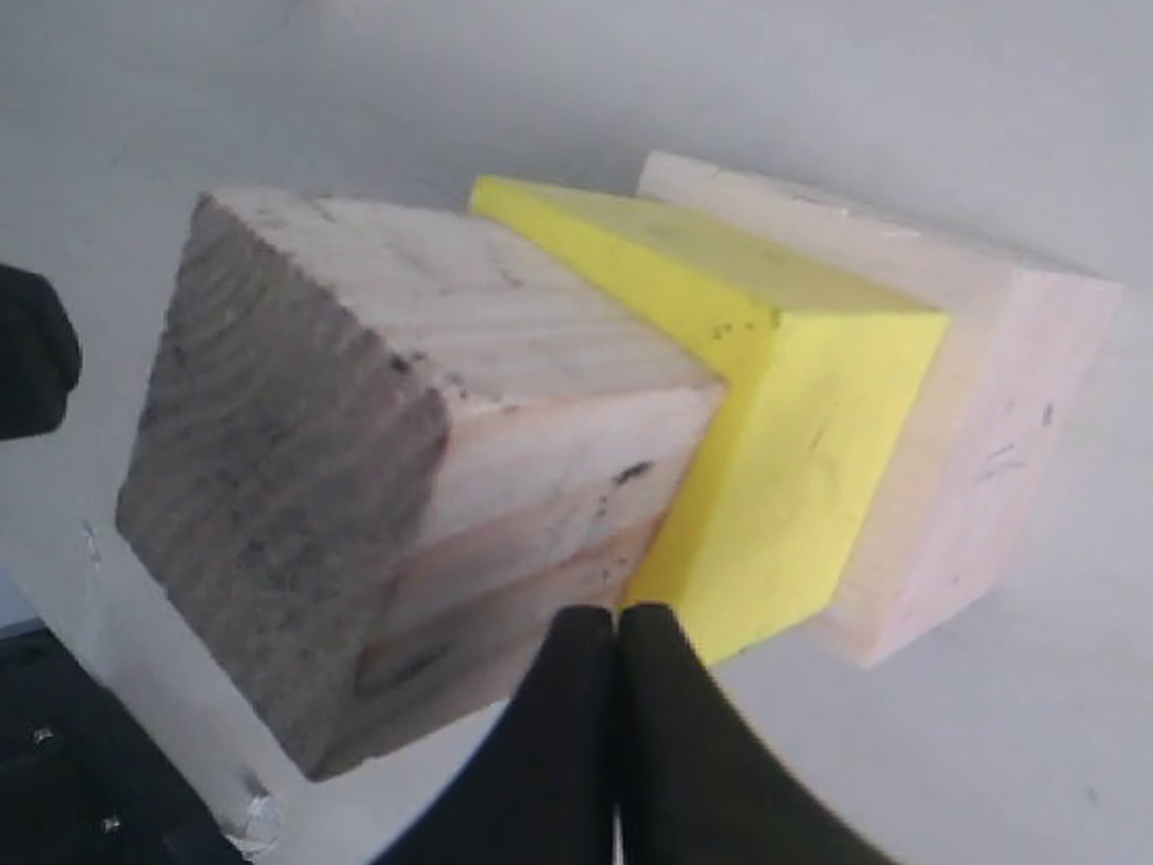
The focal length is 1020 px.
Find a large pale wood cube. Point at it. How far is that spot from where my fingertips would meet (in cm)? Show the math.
Where the fingertips would meet: pixel (615, 686), depth ≈ 12.0 cm
Large pale wood cube: pixel (415, 443), depth ≈ 10.2 cm
Forward = object depth − fingertip depth = 10.2 − 12.0 = -1.8 cm
Right of the fingertips ≈ -2.0 cm
Down from the fingertips ≈ -2.9 cm
Straight-line distance = √(forward² + right² + down²) = √((-1.8)² + (-2.0)² + (-2.9)²) = 4.0 cm
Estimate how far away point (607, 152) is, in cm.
32.4
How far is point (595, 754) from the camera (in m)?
0.09
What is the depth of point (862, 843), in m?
0.07
